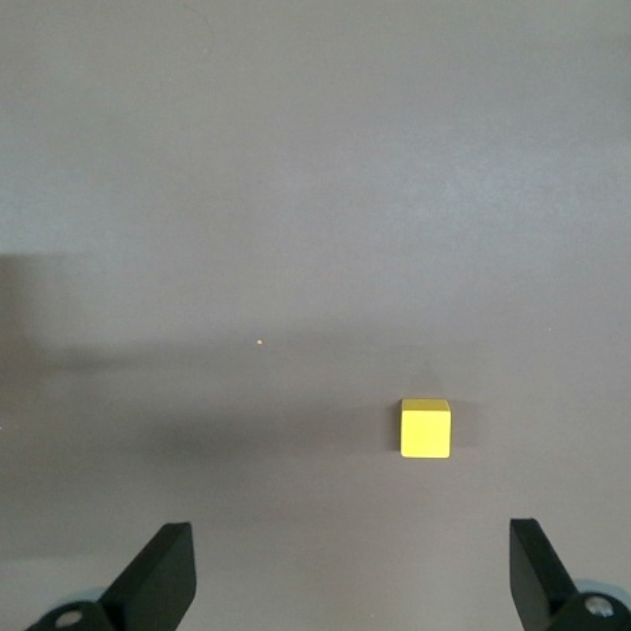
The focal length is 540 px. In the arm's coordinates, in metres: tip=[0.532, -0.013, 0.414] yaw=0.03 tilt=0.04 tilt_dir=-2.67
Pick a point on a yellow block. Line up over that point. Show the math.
Yellow block: at (426, 429)
Where the gripper would land: (387, 339)
Error right in the picture ≈ 0.038 m
Error up in the picture ≈ -0.084 m
Picture right, in the arm's axes = (cos(yaw), sin(yaw)) = (cos(0.03), sin(0.03)) = (1.000, 0.030)
Picture up, in the arm's axes = (-sin(yaw), cos(yaw)) = (-0.030, 1.000)
Move = error right × picture right + error up × picture up = 0.038 × (1.000, 0.030) + (-0.084) × (-0.030, 1.000) = (0.041, -0.083) m
Target = tip + move = (0.532, -0.013) + (0.041, -0.083) = (0.573, -0.096) m
Distance to move = √(0.041² + (-0.083)²) = 0.093 m
Lined up already (within 0.02 m)? 0.093 ≥ 0.02, so no
